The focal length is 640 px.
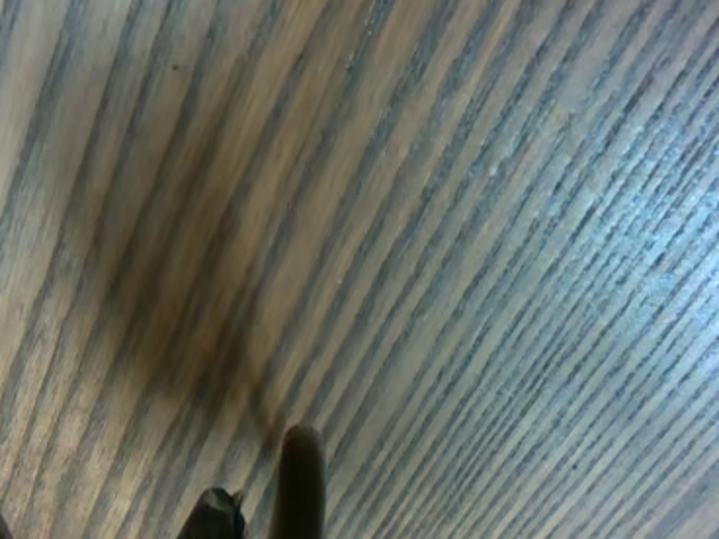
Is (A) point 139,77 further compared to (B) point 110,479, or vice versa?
(B) point 110,479

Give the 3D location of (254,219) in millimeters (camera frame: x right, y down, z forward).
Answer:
(-16, -8, 97)

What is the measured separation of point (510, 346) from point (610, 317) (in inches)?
0.63

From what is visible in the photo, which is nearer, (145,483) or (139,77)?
(139,77)

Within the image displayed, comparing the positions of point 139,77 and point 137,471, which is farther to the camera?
point 137,471

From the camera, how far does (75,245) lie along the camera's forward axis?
97 millimetres

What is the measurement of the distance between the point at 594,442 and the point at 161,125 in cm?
9.2

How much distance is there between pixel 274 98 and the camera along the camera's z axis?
9.0 cm

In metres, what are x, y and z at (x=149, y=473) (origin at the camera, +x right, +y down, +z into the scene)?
(-0.040, 0.039, 0.116)

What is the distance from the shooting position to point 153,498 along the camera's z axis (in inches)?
4.66

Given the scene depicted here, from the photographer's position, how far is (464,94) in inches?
3.63

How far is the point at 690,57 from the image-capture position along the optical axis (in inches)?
3.65

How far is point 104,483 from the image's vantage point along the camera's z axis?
116 mm

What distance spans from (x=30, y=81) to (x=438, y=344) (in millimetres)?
75

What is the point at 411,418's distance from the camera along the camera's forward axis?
114 millimetres

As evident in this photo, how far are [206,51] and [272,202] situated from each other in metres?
0.023

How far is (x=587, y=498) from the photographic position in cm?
12.3

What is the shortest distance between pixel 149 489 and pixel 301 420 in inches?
1.35

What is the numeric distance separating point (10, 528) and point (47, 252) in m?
0.065

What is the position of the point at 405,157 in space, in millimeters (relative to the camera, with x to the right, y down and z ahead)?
(6, -16, 95)

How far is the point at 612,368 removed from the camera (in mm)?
112
